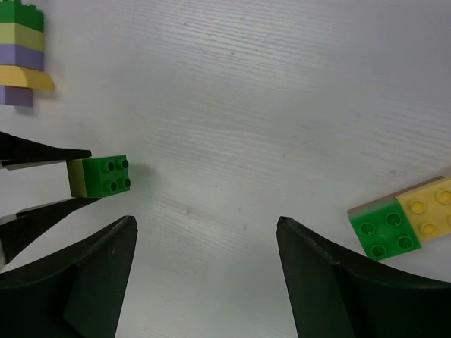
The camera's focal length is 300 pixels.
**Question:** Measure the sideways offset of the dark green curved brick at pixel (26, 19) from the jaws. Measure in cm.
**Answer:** 17.3 centimetres left

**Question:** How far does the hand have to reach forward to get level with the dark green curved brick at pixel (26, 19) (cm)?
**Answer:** 22.0 centimetres

